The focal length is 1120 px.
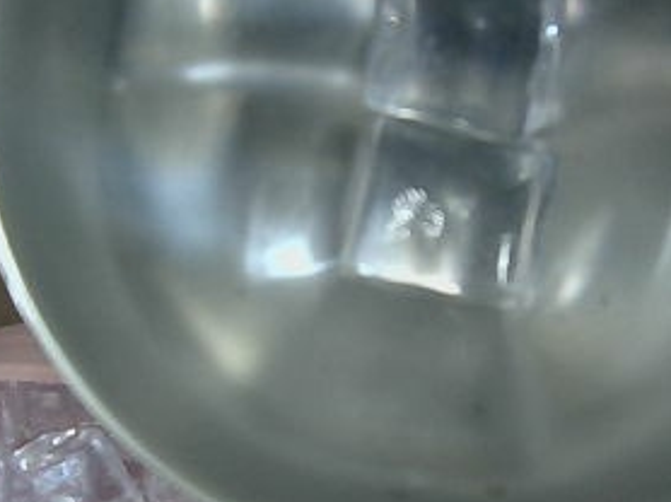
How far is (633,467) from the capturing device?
0.344ft

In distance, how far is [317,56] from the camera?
0.398ft

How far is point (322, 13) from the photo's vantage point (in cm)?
12.2

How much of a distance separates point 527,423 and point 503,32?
41 millimetres

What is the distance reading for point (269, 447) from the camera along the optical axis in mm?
107

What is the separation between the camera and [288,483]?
10.5 cm

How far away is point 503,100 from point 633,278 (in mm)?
23

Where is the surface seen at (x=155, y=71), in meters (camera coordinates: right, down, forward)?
(-0.019, -0.019, 0.118)

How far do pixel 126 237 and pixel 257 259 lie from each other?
13mm

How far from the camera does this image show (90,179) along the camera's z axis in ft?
0.37

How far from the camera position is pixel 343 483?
0.345ft

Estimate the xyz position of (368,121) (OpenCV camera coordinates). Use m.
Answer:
(0.003, -0.013, 0.119)

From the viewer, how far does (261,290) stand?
4.53 inches

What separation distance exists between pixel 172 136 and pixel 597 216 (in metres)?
0.04

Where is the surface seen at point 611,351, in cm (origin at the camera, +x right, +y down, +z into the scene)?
(2.7, 1.0, 10.9)

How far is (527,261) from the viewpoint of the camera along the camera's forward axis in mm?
113

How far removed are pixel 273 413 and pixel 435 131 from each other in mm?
34

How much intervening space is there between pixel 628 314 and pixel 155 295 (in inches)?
1.85
